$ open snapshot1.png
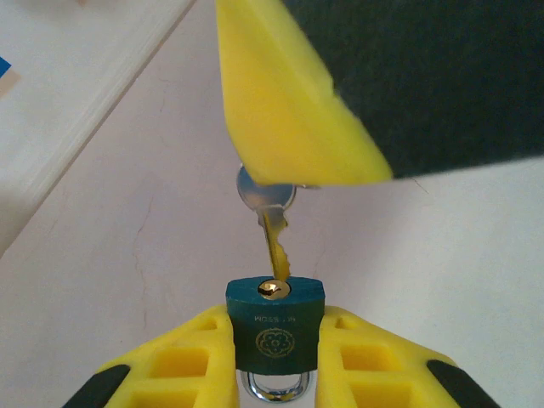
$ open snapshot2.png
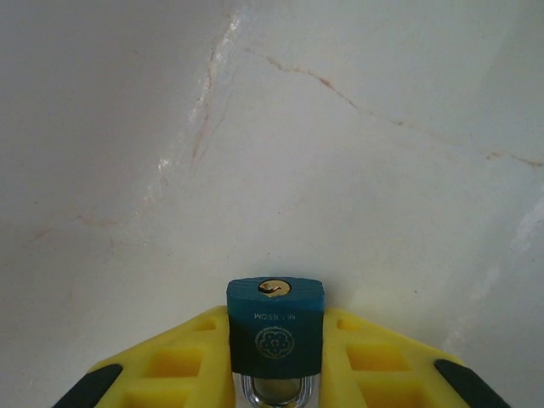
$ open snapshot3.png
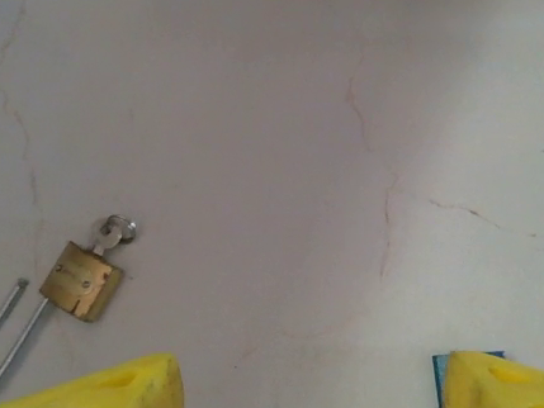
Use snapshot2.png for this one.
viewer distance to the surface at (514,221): 85 mm
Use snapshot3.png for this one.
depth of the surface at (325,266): 204 mm
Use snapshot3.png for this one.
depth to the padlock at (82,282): 220 mm
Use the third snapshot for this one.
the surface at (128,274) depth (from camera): 229 mm
